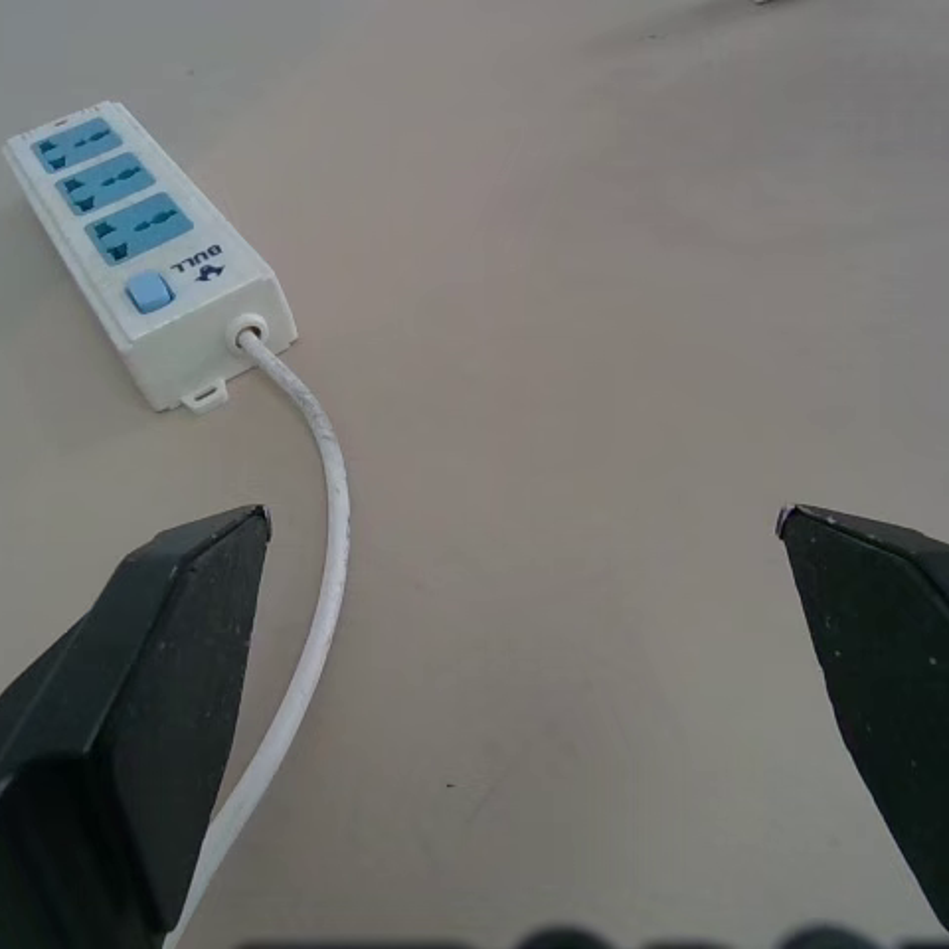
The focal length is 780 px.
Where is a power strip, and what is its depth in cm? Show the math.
Pixel: (167, 275)
Edges: (82, 292), (215, 211)
Size in pixels = sqrt((215 - 82)^2 + (292 - 211)^2) = 156 px
Actual size ≈ 5.2 cm
Depth = focal length * actual size / size in pixels = 780 * 5.2 / 156 = 26.0 cm
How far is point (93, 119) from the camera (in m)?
0.32
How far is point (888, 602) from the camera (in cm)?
7.9
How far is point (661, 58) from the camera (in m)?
0.37
